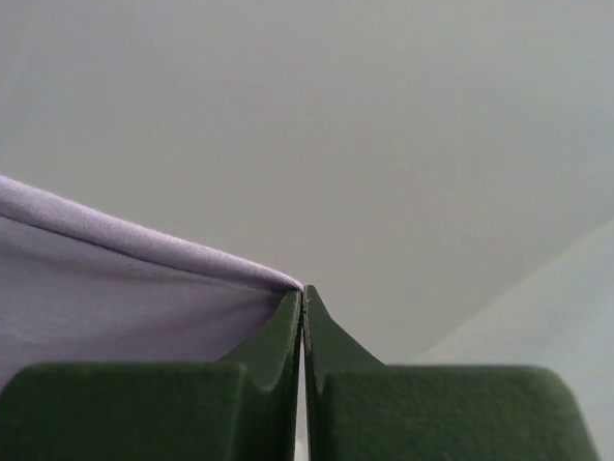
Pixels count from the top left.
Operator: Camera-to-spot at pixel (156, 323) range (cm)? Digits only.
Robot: 16.6
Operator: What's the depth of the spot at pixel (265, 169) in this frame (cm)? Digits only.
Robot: 62.9
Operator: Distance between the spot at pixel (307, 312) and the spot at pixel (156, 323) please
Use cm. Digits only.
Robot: 8.2
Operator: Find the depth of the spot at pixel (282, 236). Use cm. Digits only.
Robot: 66.7
